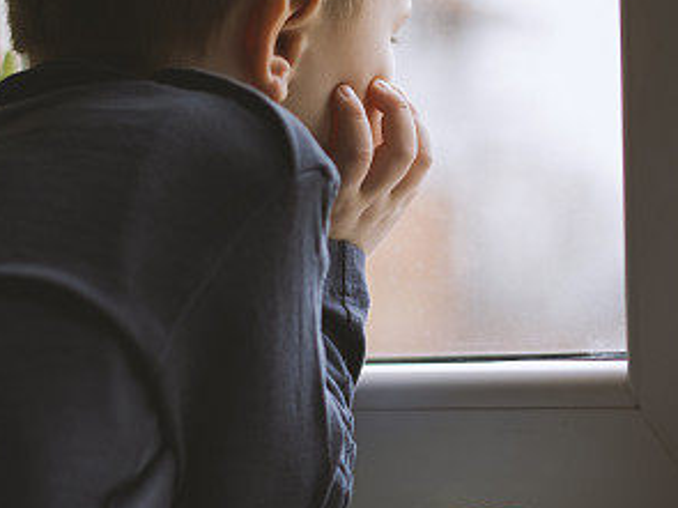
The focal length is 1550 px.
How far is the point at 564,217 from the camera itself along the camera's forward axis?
38.5 inches

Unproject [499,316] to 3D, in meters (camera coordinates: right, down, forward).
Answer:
(0.10, 0.04, 1.01)

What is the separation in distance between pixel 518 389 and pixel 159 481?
0.26 meters

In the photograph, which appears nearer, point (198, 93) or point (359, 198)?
point (198, 93)

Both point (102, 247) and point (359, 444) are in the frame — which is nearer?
point (102, 247)

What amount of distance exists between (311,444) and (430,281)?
324 millimetres

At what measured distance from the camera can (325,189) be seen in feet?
2.48

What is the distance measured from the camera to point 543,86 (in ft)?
3.26

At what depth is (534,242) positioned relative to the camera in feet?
3.26

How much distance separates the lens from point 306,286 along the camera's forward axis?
745mm

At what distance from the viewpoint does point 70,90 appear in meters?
0.82

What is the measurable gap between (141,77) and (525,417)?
0.96 ft

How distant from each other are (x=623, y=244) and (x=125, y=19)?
0.31 m

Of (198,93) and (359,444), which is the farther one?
(359,444)

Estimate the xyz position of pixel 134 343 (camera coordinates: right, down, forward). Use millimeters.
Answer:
(-89, 39, 703)

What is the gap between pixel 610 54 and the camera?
3.09 ft

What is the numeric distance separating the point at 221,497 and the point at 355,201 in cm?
24

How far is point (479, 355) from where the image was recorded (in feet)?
3.33

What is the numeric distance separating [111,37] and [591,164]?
30 cm

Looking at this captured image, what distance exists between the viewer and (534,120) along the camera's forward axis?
1.00 metres

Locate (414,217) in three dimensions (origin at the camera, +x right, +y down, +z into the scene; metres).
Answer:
(0.05, -0.03, 1.08)
